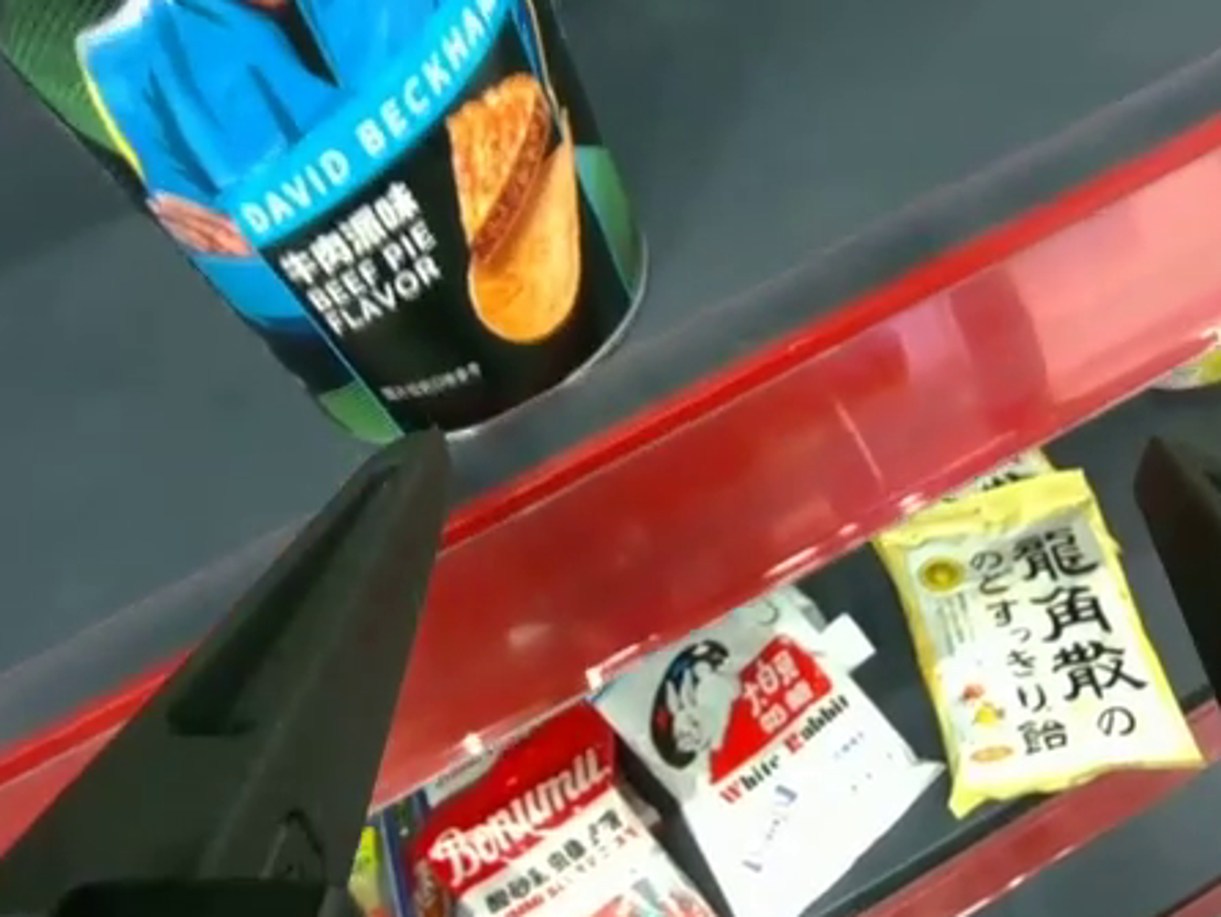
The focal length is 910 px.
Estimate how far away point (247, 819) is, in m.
0.073
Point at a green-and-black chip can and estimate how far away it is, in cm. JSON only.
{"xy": [379, 184], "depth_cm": 11.3}
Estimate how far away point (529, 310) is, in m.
0.135
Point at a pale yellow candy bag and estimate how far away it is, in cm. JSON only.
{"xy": [1036, 666], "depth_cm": 51.3}
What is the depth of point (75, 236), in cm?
22.7
